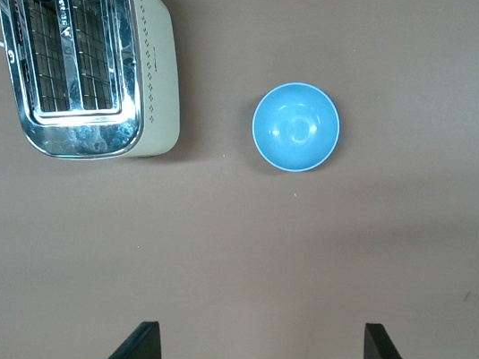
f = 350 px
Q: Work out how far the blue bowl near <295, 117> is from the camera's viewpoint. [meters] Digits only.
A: 0.569
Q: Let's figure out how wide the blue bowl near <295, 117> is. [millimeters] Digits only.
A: 136
